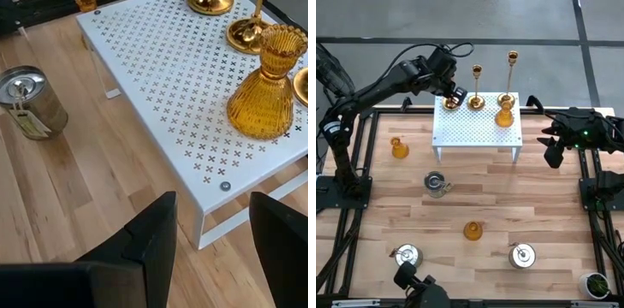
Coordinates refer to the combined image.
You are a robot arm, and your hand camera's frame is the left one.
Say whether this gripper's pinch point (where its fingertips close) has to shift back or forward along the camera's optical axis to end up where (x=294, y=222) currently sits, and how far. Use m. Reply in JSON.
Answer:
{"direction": "back", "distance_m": 0.034}

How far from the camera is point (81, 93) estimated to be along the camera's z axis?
1.745ft

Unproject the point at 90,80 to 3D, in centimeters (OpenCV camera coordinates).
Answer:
(-11.6, -13.8, 54.8)

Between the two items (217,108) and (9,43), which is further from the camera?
(9,43)

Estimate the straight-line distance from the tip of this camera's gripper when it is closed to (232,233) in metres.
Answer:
0.291

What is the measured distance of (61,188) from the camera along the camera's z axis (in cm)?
43.3

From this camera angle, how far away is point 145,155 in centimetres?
44.8

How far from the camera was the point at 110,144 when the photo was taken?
467 millimetres

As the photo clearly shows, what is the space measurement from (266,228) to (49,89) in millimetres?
418

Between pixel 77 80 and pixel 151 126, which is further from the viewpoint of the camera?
pixel 77 80

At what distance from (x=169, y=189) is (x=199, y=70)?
0.179 metres

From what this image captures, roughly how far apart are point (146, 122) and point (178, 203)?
0.159 m

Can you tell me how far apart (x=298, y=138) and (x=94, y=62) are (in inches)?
17.08

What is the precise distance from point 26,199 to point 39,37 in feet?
1.236

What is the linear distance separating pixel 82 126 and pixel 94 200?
140mm

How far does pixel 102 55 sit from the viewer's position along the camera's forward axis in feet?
1.140

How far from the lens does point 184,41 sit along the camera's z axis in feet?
1.144

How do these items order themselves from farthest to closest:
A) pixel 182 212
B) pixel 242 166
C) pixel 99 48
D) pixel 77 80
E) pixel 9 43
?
pixel 9 43, pixel 77 80, pixel 182 212, pixel 99 48, pixel 242 166

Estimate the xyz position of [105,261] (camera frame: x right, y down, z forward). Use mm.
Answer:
(-10, 22, 59)

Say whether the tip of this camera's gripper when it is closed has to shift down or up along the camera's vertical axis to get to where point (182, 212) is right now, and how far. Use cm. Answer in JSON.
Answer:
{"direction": "down", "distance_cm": 6.4}

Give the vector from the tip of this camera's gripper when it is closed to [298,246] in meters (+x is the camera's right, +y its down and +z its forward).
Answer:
(0.010, 0.004, -0.043)

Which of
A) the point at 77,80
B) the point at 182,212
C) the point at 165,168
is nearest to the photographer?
the point at 182,212

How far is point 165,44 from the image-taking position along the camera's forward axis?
349mm

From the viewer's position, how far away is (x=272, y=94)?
0.787 feet

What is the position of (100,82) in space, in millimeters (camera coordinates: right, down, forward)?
(-98, -134, 542)

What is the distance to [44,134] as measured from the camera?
1.490ft

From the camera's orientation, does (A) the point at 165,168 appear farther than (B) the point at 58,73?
No
